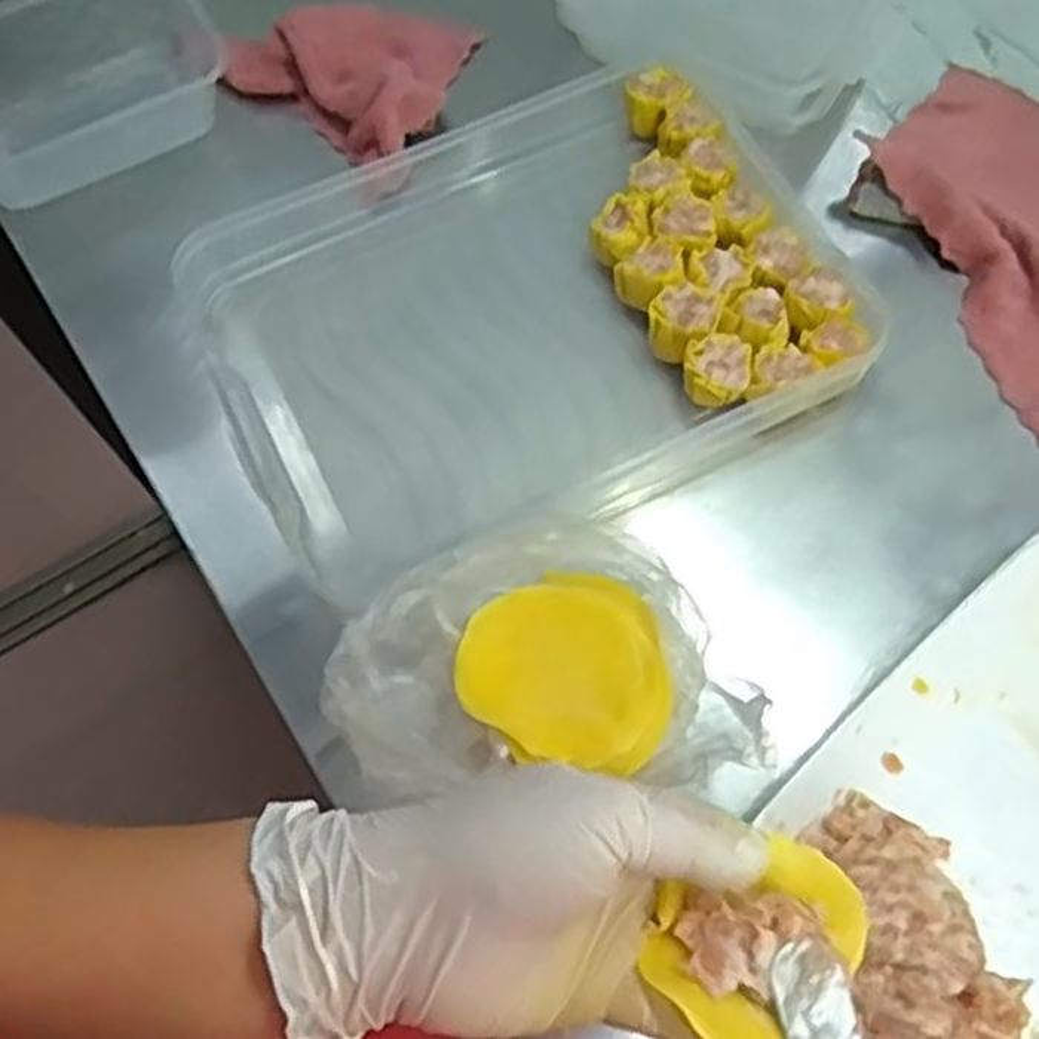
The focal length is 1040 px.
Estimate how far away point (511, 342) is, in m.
0.530
